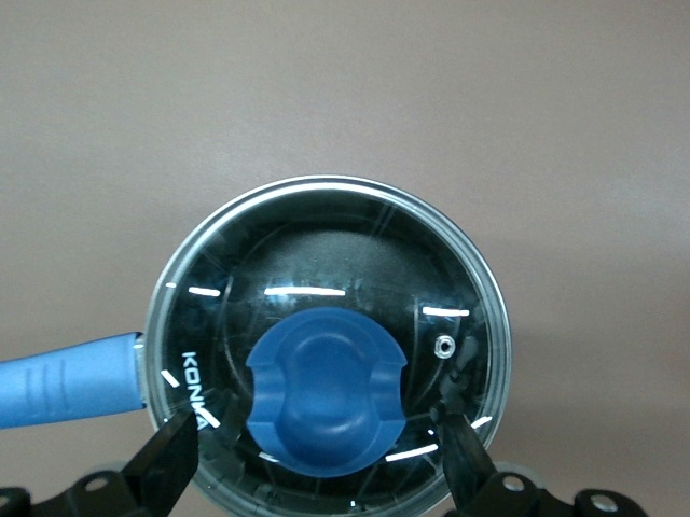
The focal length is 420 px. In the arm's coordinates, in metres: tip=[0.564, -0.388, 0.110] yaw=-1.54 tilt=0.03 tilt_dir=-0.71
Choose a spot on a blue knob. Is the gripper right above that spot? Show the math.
Blue knob: at (327, 417)
Where the gripper would land: (322, 421)
Offset right in the image ≈ 0.002 m
Offset up in the image ≈ 0.006 m
Image right, in the arm's axes = (cos(yaw), sin(yaw)) = (cos(-1.54), sin(-1.54)) = (0.031, -1.000)
Image up, in the arm's axes = (-sin(yaw), cos(yaw)) = (1.000, 0.031)
Move = offset right × image right + offset up × image up = 0.002 × (0.031, -1.000) + 0.006 × (1.000, 0.031) = (0.006, -0.002) m
Goal = tip + move = (0.564, -0.388) + (0.006, -0.002) = (0.570, -0.390) m
Distance to move = √(0.006² + (-0.002)²) = 0.006 m
Lined up (within 0.02 m)? 0.006 < 0.02, so yes
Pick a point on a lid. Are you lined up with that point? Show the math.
Lid: at (336, 245)
Where the gripper would land: (322, 421)
Offset right in the image ≈ 0.007 m
Offset up in the image ≈ 0.068 m
Image right, in the arm's axes = (cos(yaw), sin(yaw)) = (cos(-1.54), sin(-1.54)) = (0.031, -1.000)
Image up, in the arm's axes = (-sin(yaw), cos(yaw)) = (1.000, 0.031)
Move = offset right × image right + offset up × image up = 0.007 × (0.031, -1.000) + 0.068 × (1.000, 0.031) = (0.068, -0.005) m
Goal = tip + move = (0.564, -0.388) + (0.068, -0.005) = (0.632, -0.393) m
Distance to move = √(0.068² + (-0.005)²) = 0.068 m
Lined up (within 0.02 m)? 0.068 ≥ 0.02, so no
